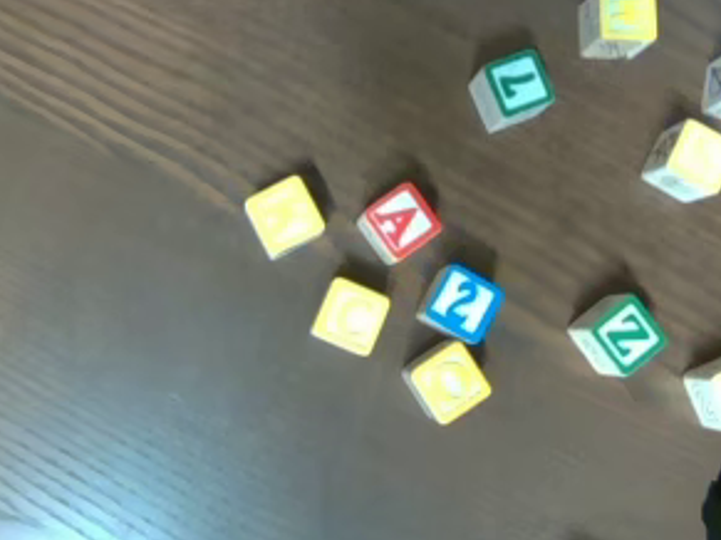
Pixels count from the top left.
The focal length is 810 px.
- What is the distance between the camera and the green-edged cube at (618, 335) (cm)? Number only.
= 39.3
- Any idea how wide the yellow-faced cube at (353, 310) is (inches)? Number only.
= 1.2
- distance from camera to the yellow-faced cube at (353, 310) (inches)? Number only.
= 15.3
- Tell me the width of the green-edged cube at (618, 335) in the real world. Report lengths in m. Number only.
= 0.038
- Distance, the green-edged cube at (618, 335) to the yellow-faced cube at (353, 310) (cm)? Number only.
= 13.1
